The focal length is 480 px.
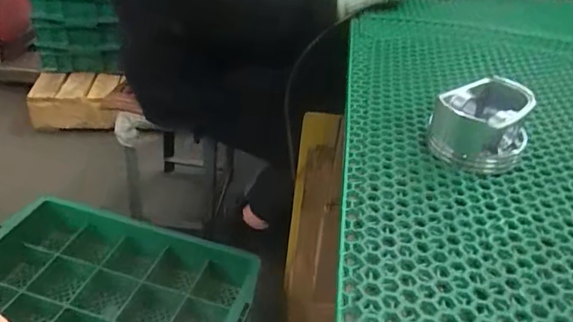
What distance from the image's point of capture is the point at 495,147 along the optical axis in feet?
1.176

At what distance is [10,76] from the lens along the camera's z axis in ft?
5.379

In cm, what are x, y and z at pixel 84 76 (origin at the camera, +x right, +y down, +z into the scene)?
(-64.2, -26.8, 152.3)

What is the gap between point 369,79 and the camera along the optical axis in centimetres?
48.8

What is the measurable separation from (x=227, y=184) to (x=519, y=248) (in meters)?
1.178

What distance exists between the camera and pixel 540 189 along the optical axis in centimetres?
35.6

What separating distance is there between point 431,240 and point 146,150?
1.194m

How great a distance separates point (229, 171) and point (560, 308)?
1174mm

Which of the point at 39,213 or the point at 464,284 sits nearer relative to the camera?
the point at 464,284

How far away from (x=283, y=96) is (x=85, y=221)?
0.479 metres

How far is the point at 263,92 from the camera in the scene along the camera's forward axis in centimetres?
86.3

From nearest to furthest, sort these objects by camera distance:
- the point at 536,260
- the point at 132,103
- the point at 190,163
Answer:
the point at 536,260
the point at 132,103
the point at 190,163

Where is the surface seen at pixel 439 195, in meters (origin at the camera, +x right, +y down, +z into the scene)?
(0.110, 0.025, 0.345)

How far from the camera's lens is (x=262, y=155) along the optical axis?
106.0 cm

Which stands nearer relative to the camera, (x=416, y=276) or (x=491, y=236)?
(x=416, y=276)

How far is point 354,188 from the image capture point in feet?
1.147

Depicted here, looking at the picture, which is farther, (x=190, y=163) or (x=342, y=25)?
(x=190, y=163)

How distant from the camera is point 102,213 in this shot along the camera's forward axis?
0.987 m

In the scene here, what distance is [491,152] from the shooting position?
362mm

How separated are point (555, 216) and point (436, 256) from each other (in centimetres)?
10.4

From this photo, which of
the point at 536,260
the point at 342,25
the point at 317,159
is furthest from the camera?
the point at 317,159

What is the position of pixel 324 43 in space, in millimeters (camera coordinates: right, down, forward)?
(54, -169, 687)

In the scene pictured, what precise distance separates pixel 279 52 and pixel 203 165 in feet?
2.335
